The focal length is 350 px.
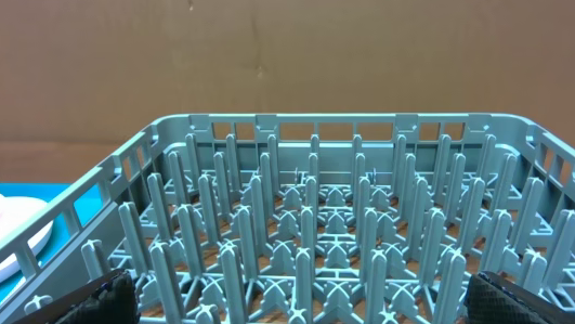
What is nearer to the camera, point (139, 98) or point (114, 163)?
point (114, 163)

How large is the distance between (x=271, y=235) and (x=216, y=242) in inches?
2.37

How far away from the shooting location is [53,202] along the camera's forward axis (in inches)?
11.84

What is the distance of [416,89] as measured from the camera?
1.832 feet

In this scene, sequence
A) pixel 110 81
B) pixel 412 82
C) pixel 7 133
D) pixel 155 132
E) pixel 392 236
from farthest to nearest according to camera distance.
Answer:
pixel 7 133 > pixel 110 81 > pixel 412 82 > pixel 155 132 > pixel 392 236

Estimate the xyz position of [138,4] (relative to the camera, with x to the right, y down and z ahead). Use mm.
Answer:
(-241, -254, 572)

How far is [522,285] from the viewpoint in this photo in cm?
29.2

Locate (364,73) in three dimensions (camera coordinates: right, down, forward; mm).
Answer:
(124, -143, 561)

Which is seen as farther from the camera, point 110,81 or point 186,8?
point 110,81

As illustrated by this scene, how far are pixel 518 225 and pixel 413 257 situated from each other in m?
0.11

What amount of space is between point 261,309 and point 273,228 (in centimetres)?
13.6

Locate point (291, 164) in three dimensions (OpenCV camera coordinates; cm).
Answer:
(0.7, 0.3, 49.7)

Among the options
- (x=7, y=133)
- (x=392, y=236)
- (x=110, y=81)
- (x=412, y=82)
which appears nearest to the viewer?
(x=392, y=236)

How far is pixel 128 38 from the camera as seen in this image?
60.0 cm

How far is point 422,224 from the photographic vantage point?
14.03 inches

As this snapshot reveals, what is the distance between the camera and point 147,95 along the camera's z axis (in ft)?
2.10

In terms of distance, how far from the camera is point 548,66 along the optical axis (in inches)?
20.09

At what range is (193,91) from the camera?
24.52 inches

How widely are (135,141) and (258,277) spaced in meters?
0.22

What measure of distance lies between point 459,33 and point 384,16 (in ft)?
0.38

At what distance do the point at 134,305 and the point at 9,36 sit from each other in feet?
2.46

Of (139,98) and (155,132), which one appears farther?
(139,98)

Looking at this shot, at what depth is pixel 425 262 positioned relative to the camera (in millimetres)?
313
